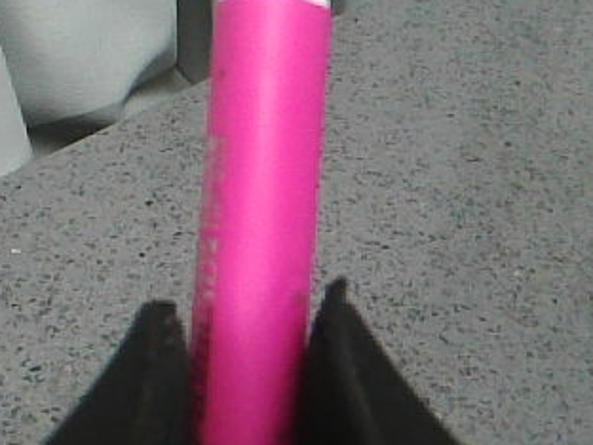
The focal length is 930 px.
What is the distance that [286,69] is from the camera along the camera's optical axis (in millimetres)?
101

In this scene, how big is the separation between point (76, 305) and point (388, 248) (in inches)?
4.49

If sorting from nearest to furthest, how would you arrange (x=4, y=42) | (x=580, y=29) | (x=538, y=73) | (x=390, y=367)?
(x=390, y=367) → (x=4, y=42) → (x=538, y=73) → (x=580, y=29)

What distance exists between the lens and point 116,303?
1.045 ft

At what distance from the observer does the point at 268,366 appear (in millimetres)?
101

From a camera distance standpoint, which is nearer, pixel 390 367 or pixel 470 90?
pixel 390 367

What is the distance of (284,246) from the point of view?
0.101 metres

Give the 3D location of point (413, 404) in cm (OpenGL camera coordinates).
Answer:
(1.1, -1.7, -9.2)

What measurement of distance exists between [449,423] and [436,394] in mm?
10

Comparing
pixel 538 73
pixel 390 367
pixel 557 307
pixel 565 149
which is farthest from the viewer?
pixel 538 73

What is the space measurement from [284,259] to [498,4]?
413 millimetres

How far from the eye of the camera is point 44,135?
1.293 feet

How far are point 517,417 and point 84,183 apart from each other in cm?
17.4

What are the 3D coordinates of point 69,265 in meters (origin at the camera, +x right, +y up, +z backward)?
(-0.079, -0.015, -0.327)

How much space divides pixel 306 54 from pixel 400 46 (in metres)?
0.355

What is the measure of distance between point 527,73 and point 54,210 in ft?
0.750

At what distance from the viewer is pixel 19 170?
1.171 ft

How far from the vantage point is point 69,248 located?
0.333 meters

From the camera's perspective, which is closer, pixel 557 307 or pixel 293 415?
pixel 293 415

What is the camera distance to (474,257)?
352 millimetres

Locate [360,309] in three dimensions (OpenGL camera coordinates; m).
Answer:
(0.022, -0.029, -0.329)

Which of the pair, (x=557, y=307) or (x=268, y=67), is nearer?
(x=268, y=67)

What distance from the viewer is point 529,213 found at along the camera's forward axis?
1.217 feet
